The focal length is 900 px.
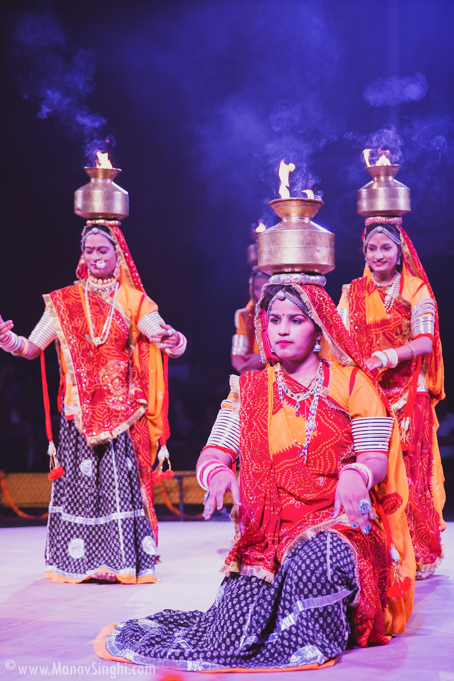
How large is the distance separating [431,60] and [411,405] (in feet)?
13.3

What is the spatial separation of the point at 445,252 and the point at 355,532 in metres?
5.28

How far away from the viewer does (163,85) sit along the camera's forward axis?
841cm

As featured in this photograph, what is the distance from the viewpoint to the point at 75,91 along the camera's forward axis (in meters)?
8.36

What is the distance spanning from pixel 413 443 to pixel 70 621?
209cm

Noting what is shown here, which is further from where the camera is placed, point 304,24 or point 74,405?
point 304,24

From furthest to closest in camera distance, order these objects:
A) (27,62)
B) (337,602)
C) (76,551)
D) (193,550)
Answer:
(27,62) > (193,550) > (76,551) > (337,602)

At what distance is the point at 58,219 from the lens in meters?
8.48

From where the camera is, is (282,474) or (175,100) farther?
(175,100)

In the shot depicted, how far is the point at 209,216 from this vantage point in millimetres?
8625

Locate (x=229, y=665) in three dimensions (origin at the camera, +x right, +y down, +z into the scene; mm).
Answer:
(9, 1006, 2793)

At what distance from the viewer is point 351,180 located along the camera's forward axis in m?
8.11

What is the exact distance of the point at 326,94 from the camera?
26.3 feet

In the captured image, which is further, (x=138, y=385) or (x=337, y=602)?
(x=138, y=385)

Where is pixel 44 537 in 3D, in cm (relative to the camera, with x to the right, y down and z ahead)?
(-129, 139, 636)

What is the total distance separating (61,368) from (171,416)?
339 centimetres

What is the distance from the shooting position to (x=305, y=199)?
3240 mm

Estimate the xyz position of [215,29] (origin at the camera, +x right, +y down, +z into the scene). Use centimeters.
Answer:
(-10, -283, 821)

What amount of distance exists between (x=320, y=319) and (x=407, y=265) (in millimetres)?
2151

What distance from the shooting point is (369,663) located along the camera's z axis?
285 centimetres

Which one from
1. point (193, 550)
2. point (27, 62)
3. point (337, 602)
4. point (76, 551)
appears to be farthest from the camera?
point (27, 62)

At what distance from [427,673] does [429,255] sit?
554 cm

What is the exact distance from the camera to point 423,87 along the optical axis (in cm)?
768
